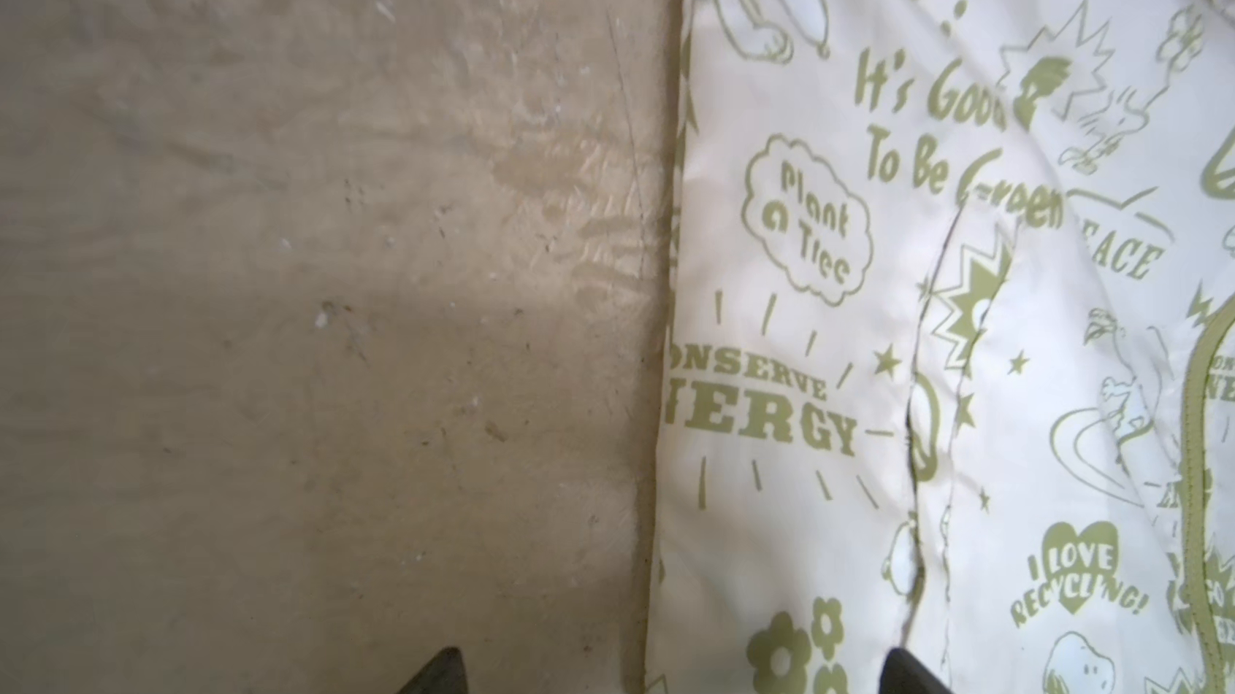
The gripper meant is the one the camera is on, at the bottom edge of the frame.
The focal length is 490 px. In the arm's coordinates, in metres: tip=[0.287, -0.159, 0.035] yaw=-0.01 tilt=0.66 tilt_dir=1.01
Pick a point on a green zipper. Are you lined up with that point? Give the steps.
Green zipper: pixel (1195, 523)
Going straight down, the gripper lands at: (661, 663)
Offset right in the picture ≈ 0.226 m
Offset up in the picture ≈ 0.013 m
Picture right, in the arm's axes = (cos(yaw), sin(yaw)) = (cos(-0.01), sin(-0.01)) = (1.000, -0.010)
Picture up, in the arm's axes = (-sin(yaw), cos(yaw)) = (0.010, 1.000)
Move = offset right × picture right + offset up × picture up = 0.226 × (1.000, -0.010) + 0.013 × (0.010, 1.000) = (0.226, 0.011) m
New position = tip + move = (0.287, -0.159) + (0.226, 0.011) = (0.513, -0.148) m
Distance to move = √(0.226² + 0.011²) = 0.226 m
Lined up (within 0.02 m)? 0.226 ≥ 0.02, so no
